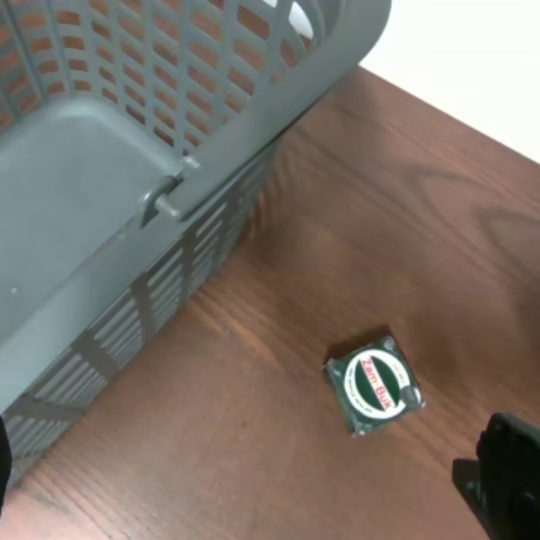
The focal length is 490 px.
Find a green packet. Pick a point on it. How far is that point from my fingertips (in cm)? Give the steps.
Where the fingertips would meet: at (236, 443), depth ≈ 9.5 cm
Green packet: at (372, 375), depth ≈ 40.3 cm
Forward = object depth − fingertip depth = 40.3 − 9.5 = 30.8 cm
Right of the fingertips ≈ 10.9 cm
Down from the fingertips ≈ 5.3 cm
Distance = √(forward² + right² + down²) = √(30.8² + 10.9² + 5.3²) = 33.1 cm
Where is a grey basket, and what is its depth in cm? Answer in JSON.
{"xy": [75, 120], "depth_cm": 48.8}
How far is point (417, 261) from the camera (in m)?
0.472
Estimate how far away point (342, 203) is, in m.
0.489
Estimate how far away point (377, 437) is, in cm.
40.7
